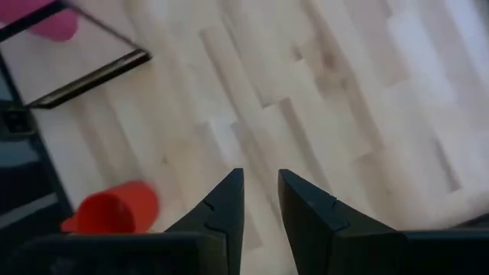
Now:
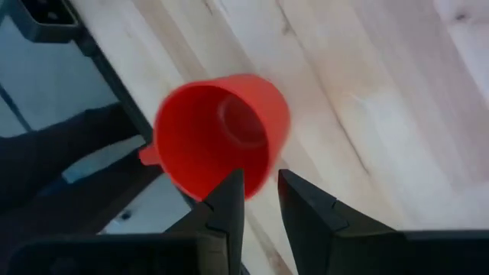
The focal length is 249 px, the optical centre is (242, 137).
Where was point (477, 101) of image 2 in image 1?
[244, 211]
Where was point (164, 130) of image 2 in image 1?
[82, 214]
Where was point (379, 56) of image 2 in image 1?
[205, 184]
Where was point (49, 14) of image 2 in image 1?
[17, 126]
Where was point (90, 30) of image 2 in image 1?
[41, 137]
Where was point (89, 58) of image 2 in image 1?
[35, 150]
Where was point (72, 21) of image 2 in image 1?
[30, 130]
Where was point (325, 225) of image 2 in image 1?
on the gripper
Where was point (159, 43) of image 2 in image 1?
[89, 154]
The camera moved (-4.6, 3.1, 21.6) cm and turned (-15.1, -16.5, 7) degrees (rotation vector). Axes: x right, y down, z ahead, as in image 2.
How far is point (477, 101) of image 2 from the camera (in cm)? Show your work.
In image 1: (244, 211)
Lens distortion: small
Corrected for the turn = (244, 211) rotated by (15.1, 16.5, -7) degrees = (322, 140)
Parallax in x = 322 - 477 = -155 px
Pixels from centre = 322 - 242 = 80 px
Depth = (focal length * move right - pixels from centre * move ahead) / parallax = (249 * (-4.6) - 80 * 21.6) / (-155) = (-1145.4 - 1728) / (-155) = -2873.4 / (-155) = 18.5 cm
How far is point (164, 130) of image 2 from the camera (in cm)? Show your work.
In image 1: (82, 214)
Lens distortion: small
Corrected for the turn = (82, 214) rotated by (15.1, 16.5, -7) degrees = (179, 153)
Parallax in y = 153 - 130 = 23 px
Pixels from centre = 153 - 137 = 16 px
Depth = (focal length * move down - pixels from centre * move ahead) / parallax = (249 * 3.1 - 16 * 21.6) / 23 = (771.9 - 345.6) / 23 = 426.3 / 23 = 18.5 cm
